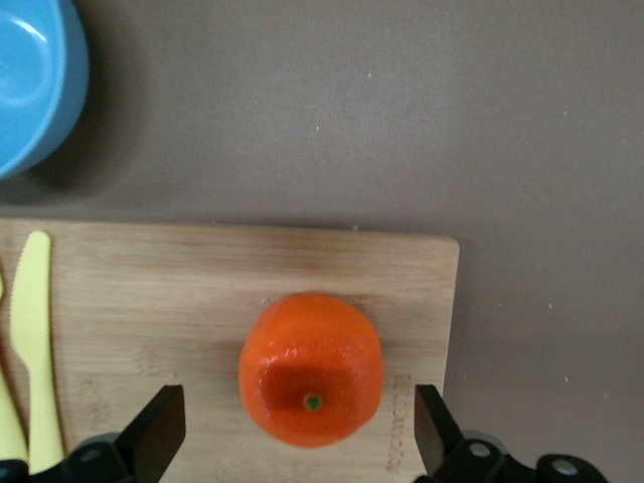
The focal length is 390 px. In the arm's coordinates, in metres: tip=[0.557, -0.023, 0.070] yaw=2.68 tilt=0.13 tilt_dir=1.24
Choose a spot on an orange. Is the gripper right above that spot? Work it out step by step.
Orange: at (313, 369)
Going straight down, the gripper lands at: (301, 380)
Offset right in the image: about 0.005 m
Offset up in the image: about 0.005 m
Image right, in the arm's axes = (cos(yaw), sin(yaw)) = (cos(2.68), sin(2.68)) = (-0.895, 0.445)
Image up, in the arm's axes = (-sin(yaw), cos(yaw)) = (-0.445, -0.895)
Move = offset right * image right + offset up * image up = 0.005 * (-0.895, 0.445) + 0.005 * (-0.445, -0.895) = (-0.007, -0.002) m
Target = tip + move = (0.557, -0.023) + (-0.007, -0.002) = (0.550, -0.025) m
Length of the move = sqrt((-0.007)^2 + (-0.002)^2) = 0.007 m
Lined up (within 0.02 m)? 0.007 < 0.02, so yes
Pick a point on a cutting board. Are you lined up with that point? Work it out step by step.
Cutting board: at (202, 292)
Going straight down, the gripper lands at: (301, 380)
Offset right in the image: about -0.058 m
Offset up in the image: about 0.024 m
Image right, in the arm's axes = (cos(yaw), sin(yaw)) = (cos(2.68), sin(2.68)) = (-0.895, 0.445)
Image up, in the arm's axes = (-sin(yaw), cos(yaw)) = (-0.445, -0.895)
Move = offset right * image right + offset up * image up = -0.058 * (-0.895, 0.445) + 0.024 * (-0.445, -0.895) = (0.041, -0.047) m
Target = tip + move = (0.557, -0.023) + (0.041, -0.047) = (0.598, -0.070) m
Length of the move = sqrt(0.041^2 + (-0.047)^2) = 0.062 m
Lined up (within 0.02 m)? 0.062 >= 0.02, so no
